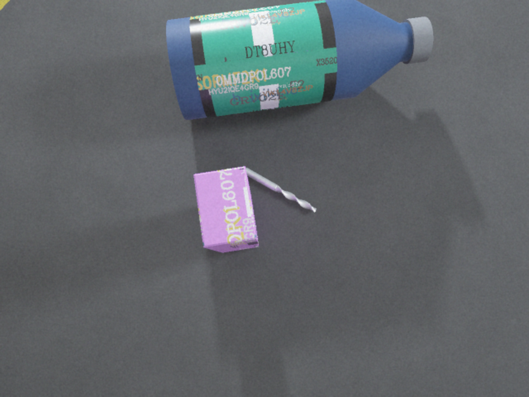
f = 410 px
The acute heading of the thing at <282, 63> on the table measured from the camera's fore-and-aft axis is 82°.
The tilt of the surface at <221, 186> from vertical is 90°.
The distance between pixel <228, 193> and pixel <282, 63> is 3.9 inches.
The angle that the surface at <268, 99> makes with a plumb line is 14°.
